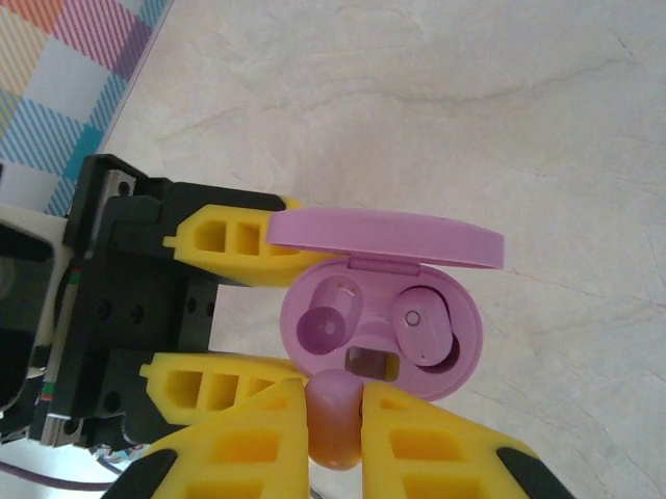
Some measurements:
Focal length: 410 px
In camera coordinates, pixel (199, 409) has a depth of 11.6 centimeters.
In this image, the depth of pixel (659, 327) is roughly 27.8 centimeters.
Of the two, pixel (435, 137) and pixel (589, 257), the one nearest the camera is pixel (589, 257).
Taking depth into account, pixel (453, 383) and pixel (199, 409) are 7.2 centimeters apart.
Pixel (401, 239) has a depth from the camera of 8.5 centimeters.
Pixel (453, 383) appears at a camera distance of 11.2 centimeters.
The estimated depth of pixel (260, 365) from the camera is 12.2 centimeters.
